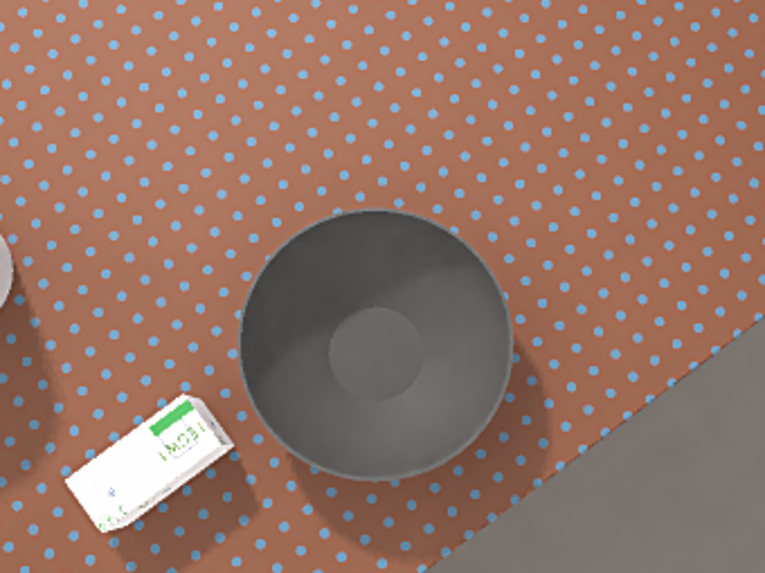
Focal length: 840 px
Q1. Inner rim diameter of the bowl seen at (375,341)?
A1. 200 millimeters

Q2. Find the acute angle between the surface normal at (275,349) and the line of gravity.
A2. 45 deg

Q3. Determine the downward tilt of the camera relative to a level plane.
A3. 79 deg

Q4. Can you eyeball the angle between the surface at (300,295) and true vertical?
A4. 49 deg

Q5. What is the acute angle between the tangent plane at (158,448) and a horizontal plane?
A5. 0 deg

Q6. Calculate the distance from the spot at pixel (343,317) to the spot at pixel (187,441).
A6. 163 millimeters

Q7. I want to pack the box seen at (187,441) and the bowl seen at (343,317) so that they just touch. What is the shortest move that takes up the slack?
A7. 37 millimeters

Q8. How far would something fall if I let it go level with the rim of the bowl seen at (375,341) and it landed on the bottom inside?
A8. 73 millimeters

